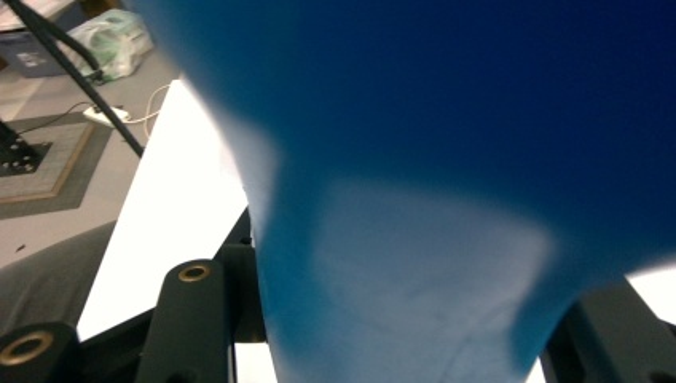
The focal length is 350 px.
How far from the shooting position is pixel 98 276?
0.950 feet

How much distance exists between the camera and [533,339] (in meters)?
0.069

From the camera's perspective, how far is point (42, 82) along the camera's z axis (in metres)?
1.838

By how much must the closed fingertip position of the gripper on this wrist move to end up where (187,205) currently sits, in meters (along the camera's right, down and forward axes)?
(-0.152, 0.004, 0.219)

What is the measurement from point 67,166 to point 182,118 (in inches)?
51.19

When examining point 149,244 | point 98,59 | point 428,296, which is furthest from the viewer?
point 98,59

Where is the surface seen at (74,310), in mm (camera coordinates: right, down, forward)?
(-279, 126, 365)

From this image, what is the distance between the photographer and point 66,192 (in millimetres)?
1300

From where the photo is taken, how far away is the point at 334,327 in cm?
6.9

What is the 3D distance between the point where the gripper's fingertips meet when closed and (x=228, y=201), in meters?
0.244

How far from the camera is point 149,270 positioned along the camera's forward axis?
289mm

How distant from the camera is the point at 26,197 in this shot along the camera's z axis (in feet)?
4.262

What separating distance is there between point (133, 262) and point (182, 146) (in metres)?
0.148

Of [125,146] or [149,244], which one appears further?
[125,146]

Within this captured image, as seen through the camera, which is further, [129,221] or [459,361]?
[129,221]

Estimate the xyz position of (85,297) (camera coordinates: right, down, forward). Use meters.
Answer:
(-0.272, 0.114, 0.371)

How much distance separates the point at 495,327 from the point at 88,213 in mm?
1479

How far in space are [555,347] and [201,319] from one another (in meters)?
0.070

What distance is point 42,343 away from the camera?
0.058 meters

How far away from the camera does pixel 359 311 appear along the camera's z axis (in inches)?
2.55

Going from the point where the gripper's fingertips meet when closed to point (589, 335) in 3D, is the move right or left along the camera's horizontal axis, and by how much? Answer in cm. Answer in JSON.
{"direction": "right", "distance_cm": 3.5}

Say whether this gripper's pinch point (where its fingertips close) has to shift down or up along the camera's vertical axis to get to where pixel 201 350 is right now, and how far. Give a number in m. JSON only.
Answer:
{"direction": "down", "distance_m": 0.017}

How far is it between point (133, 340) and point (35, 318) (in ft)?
1.326

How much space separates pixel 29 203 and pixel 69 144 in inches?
12.09

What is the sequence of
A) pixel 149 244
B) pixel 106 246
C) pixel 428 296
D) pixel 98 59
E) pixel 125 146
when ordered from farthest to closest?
pixel 98 59 → pixel 125 146 → pixel 106 246 → pixel 149 244 → pixel 428 296

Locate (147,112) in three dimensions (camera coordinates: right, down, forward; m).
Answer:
(-0.894, -0.377, 1.627)

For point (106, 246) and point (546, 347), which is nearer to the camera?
point (546, 347)
